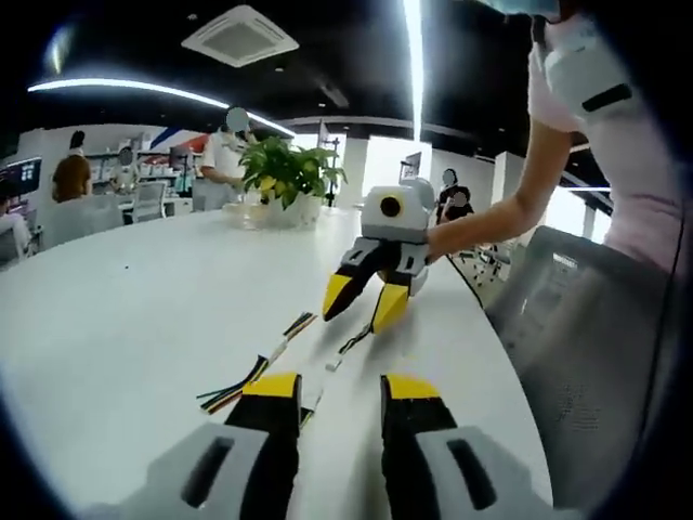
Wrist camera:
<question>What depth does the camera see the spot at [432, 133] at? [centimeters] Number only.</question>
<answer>462.0</answer>
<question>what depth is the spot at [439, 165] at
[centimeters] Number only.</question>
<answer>484.1</answer>
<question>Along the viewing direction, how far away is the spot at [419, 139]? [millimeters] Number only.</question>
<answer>4787</answer>
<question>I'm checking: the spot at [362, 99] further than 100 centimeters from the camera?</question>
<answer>yep</answer>
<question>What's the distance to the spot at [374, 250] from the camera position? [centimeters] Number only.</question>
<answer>25.2</answer>
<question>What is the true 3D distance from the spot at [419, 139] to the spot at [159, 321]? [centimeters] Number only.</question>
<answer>601.8</answer>
